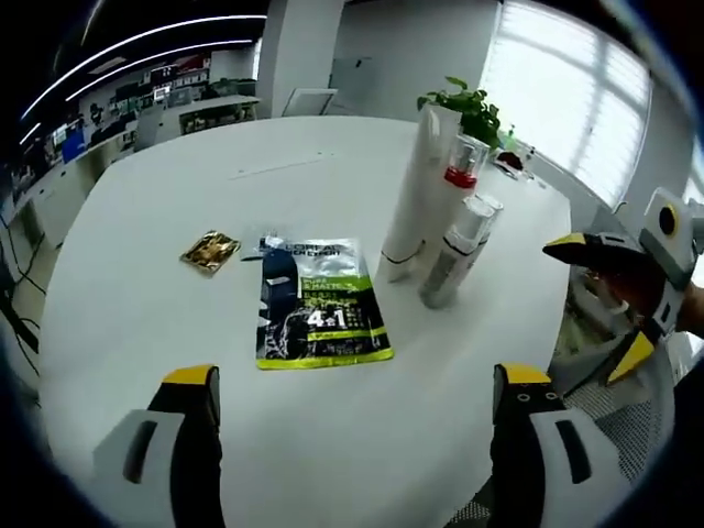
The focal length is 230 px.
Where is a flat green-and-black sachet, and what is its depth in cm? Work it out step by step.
Position in the image: (320, 301)
Edge pixels: (260, 302), (376, 302)
Apparent size = 376 - 260 = 116 px
Physical size: about 11.8 cm
Depth = focal length * physical size / apparent size = 230 * 11.8 / 116 = 23.4 cm
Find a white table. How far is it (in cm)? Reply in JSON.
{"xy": [165, 220], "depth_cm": 27.5}
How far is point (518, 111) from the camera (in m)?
1.49
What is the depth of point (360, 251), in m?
0.29
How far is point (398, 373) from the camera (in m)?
0.19
